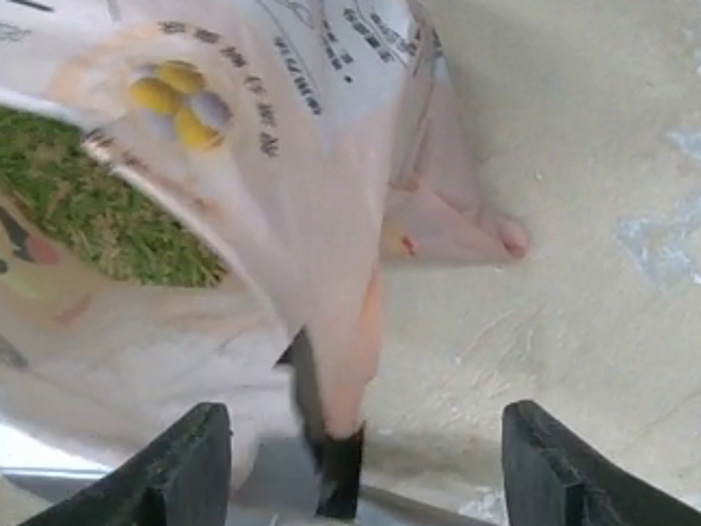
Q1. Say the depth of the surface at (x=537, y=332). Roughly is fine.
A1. About 327 mm.

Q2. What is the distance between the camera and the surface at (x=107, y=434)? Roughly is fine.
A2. Close to 166 mm.

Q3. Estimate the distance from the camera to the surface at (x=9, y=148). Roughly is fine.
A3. That's 279 mm.

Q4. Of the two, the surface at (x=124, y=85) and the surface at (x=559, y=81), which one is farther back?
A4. The surface at (x=559, y=81), I'd say.

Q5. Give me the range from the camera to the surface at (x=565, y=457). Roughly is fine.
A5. Looks like 111 mm.

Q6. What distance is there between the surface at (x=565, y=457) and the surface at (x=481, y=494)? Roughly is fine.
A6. Around 240 mm, point to point.

